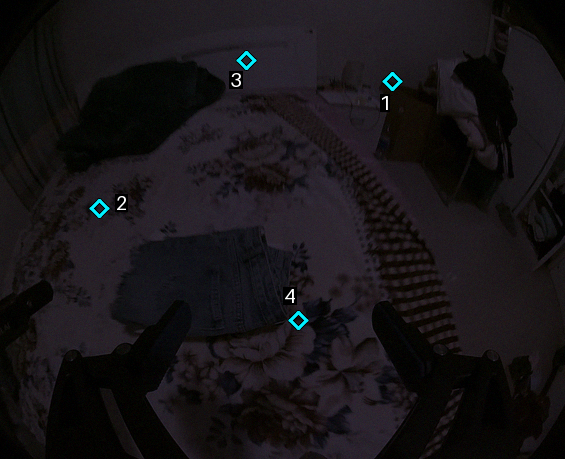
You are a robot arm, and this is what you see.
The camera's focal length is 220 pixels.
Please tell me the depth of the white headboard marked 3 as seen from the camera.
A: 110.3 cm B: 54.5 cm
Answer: A: 110.3 cm
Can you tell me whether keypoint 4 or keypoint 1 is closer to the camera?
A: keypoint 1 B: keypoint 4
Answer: B: keypoint 4
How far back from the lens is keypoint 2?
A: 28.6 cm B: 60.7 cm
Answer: B: 60.7 cm
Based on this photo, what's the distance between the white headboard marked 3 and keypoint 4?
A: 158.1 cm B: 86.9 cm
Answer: A: 158.1 cm
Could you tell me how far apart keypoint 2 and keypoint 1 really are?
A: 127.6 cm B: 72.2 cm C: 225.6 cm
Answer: C: 225.6 cm
